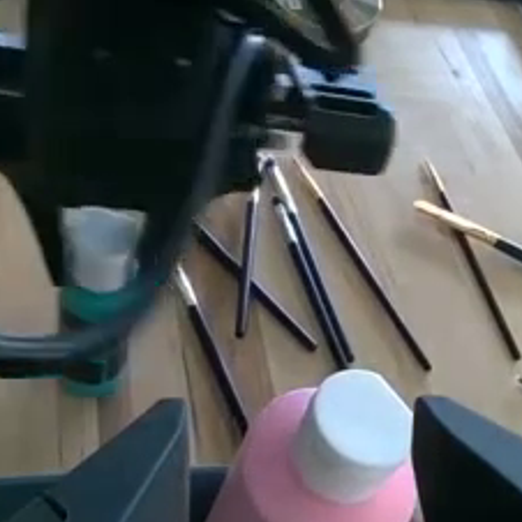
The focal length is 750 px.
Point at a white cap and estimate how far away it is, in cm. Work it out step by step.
Location: (354, 437)
Endpoints: (306, 484), (392, 391)
Size in pixels = √((392 − 306)² + (484 − 391)²) = 127 px
Physical size ≈ 3.1 cm
Depth = focal length × physical size ÷ size in pixels = 750 × 3.1 ÷ 127 = 18.3 cm
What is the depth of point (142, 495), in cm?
7.3
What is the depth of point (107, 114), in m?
0.17
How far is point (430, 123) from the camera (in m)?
0.54
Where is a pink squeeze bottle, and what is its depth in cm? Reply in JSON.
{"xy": [317, 500], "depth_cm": 18.8}
